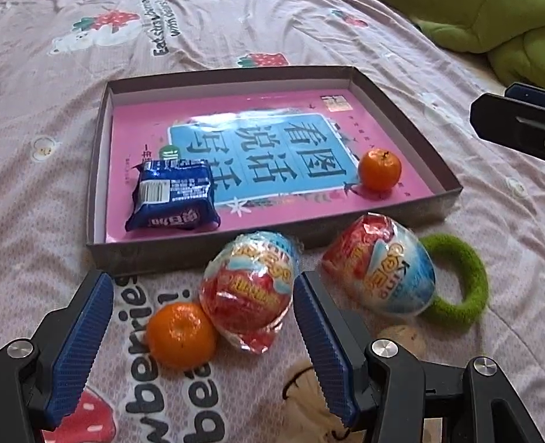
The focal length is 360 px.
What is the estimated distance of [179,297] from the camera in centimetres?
22.8

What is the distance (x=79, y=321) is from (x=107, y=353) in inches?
5.10

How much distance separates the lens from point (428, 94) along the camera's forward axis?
0.458m

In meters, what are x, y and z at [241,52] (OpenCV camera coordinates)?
(-0.038, -0.238, 0.471)

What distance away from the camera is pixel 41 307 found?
7.87 inches

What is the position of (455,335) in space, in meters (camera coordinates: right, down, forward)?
(0.134, 0.083, 0.228)

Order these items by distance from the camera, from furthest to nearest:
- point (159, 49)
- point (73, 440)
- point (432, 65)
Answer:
1. point (432, 65)
2. point (159, 49)
3. point (73, 440)

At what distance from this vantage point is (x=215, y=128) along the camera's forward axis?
34.5 centimetres

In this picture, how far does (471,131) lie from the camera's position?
412 mm

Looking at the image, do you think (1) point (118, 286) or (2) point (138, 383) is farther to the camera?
(1) point (118, 286)

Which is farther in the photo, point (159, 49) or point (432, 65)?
point (432, 65)

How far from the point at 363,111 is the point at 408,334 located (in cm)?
27.6

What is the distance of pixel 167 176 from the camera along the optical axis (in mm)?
260

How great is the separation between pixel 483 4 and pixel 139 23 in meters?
0.662

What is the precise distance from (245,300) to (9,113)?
0.350 meters

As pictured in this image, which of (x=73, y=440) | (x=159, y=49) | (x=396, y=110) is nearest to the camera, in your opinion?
(x=73, y=440)

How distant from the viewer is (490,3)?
0.519 metres

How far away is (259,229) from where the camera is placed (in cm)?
23.2

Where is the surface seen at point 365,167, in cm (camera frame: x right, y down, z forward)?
(8.1, -4.4, 30.0)

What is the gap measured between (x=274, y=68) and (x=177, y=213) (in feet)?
0.772

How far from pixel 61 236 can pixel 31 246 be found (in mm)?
25

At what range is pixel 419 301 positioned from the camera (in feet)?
0.667

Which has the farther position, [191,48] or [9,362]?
[191,48]
